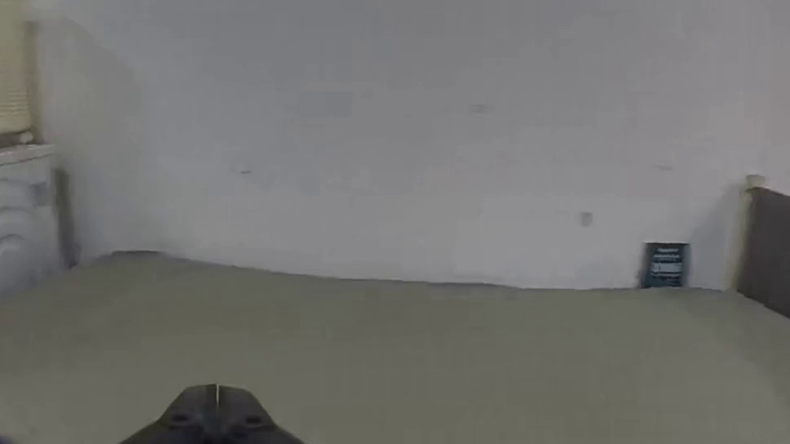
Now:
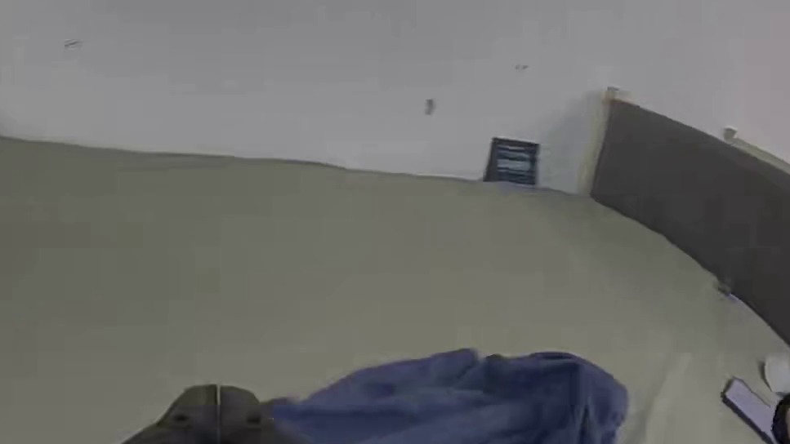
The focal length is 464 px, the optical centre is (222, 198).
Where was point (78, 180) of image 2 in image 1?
[262, 309]
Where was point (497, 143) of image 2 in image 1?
[649, 247]
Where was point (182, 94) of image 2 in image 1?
[354, 220]
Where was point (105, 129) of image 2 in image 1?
[279, 253]
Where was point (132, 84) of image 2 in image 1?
[306, 211]
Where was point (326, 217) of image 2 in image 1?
[499, 345]
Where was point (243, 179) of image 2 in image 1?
[418, 306]
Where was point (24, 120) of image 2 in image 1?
[199, 242]
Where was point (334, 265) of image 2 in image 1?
[512, 397]
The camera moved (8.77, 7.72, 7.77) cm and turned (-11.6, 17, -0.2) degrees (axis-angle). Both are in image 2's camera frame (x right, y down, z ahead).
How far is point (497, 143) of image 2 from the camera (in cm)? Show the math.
In image 1: (649, 247)
Lens distortion: too large to triangulate
Depth ≈ 119.7 cm
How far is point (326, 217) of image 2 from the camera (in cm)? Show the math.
In image 1: (499, 345)
Lens distortion: too large to triangulate
Depth ≈ 87.6 cm
